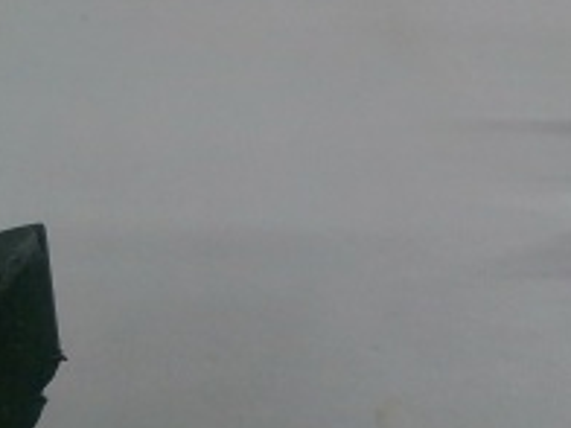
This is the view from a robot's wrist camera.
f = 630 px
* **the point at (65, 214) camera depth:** 0.174 m
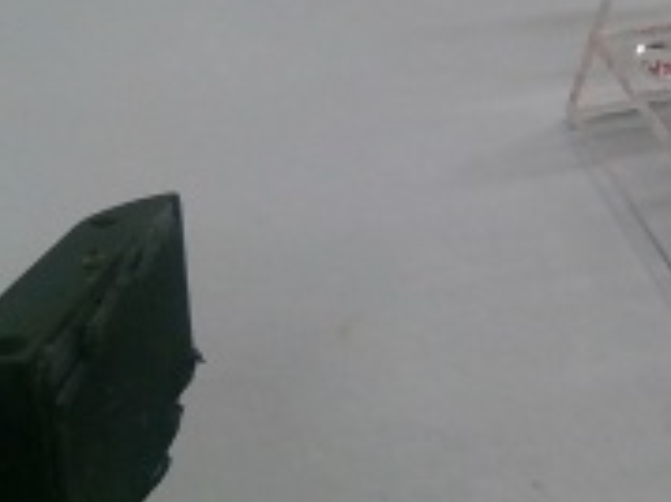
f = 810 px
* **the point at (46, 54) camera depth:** 0.249 m
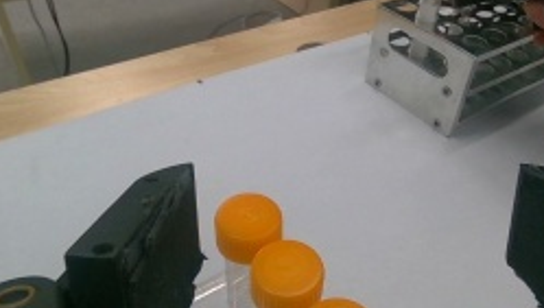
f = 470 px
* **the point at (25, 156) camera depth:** 0.348 m
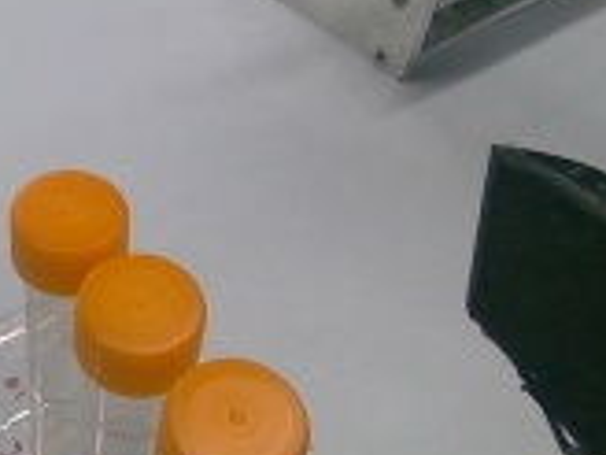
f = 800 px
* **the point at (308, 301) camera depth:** 0.287 m
